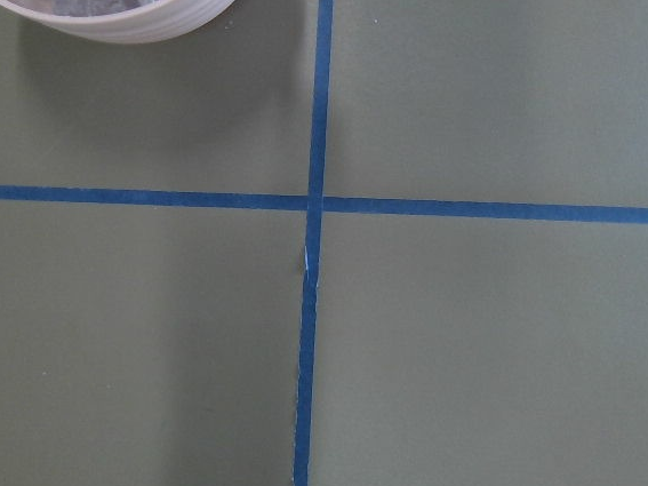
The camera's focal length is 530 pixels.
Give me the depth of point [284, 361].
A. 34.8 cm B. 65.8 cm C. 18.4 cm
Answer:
A.
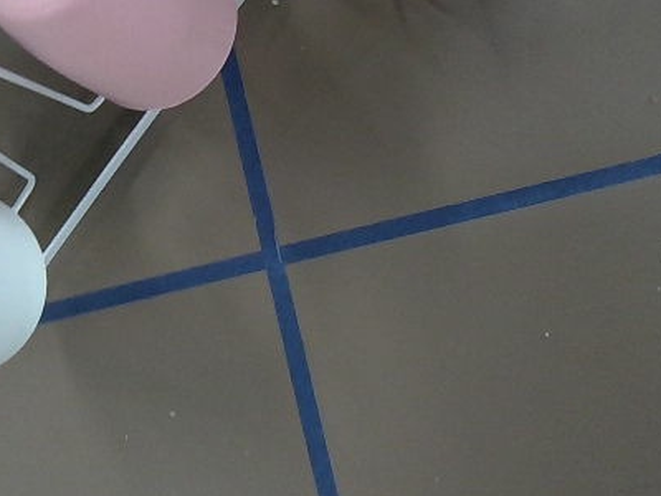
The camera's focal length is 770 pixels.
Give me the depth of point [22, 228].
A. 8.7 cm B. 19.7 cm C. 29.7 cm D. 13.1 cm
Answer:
C.
